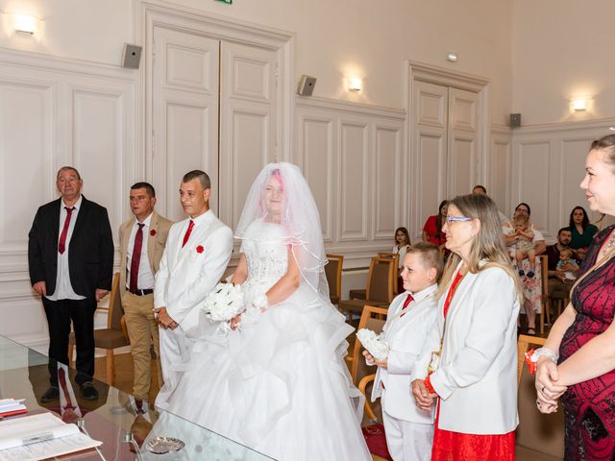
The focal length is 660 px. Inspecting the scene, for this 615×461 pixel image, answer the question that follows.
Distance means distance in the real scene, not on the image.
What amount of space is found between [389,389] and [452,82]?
25.5ft

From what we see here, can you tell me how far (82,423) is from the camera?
225 centimetres

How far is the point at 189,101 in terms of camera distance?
6.98 m

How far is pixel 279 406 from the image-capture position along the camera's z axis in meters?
3.29

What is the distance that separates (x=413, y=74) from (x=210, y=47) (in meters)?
3.38

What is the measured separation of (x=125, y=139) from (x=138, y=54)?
2.73 feet

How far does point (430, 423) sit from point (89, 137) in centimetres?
453

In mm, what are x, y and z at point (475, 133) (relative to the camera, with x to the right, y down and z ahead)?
(2668, -1536, 10539)

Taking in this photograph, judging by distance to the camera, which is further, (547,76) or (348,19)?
(547,76)

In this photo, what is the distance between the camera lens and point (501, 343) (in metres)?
2.55

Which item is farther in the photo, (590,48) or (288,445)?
(590,48)

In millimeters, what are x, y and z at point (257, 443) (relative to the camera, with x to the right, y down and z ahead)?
(-246, 1039, 3234)

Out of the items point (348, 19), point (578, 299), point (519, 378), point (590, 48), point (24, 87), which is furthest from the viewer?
point (590, 48)

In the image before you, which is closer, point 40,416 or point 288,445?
point 40,416

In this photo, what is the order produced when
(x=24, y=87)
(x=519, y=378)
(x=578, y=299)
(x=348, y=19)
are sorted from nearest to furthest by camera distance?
(x=578, y=299), (x=519, y=378), (x=24, y=87), (x=348, y=19)

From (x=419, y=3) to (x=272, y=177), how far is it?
662 centimetres

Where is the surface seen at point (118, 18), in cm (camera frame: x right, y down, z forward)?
(-181, -204, 637)

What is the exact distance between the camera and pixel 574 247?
29.7ft

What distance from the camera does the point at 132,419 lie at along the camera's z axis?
2.27m

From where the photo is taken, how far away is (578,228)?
9.23 meters

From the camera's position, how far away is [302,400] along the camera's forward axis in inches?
132

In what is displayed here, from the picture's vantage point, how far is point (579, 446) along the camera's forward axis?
2.09m

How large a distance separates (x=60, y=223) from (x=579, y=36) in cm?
847
